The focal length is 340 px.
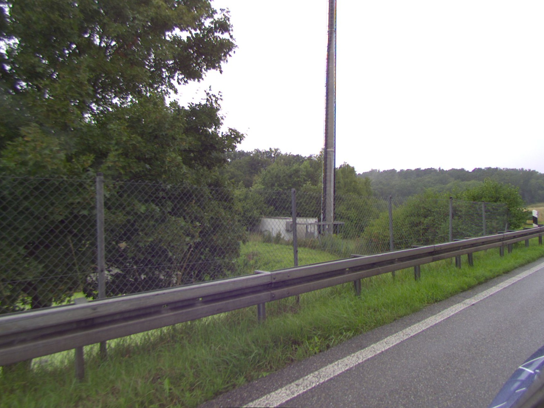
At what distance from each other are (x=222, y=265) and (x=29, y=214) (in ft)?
94.1

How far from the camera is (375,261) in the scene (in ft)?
76.7

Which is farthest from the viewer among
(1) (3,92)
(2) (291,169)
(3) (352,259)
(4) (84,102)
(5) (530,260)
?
(2) (291,169)

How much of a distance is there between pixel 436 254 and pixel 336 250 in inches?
998

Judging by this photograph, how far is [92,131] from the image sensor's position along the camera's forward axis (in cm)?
448

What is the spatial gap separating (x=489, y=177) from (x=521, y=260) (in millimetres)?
6064

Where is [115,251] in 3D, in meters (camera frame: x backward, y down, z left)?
(-4.63, 0.64, 2.19)

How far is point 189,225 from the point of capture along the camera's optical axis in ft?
15.4

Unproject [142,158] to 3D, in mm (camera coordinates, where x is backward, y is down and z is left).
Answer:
(-4837, -633, 1883)

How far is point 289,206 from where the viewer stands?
159 ft

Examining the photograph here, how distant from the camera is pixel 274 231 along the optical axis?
41.7m

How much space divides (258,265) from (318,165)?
3262 centimetres

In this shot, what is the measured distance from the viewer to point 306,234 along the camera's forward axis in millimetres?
43546

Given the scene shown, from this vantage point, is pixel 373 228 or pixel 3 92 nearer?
pixel 3 92

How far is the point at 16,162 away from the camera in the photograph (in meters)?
3.28

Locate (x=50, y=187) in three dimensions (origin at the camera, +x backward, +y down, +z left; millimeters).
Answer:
(-3673, -180, 2476)

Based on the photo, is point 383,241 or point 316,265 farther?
point 316,265

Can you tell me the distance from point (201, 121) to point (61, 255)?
3405mm

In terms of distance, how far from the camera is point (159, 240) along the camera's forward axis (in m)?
4.18

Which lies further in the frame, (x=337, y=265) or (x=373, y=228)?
(x=337, y=265)

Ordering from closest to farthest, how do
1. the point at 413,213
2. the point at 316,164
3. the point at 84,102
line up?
the point at 84,102, the point at 413,213, the point at 316,164

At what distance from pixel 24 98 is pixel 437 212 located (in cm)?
1595

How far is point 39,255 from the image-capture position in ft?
12.7
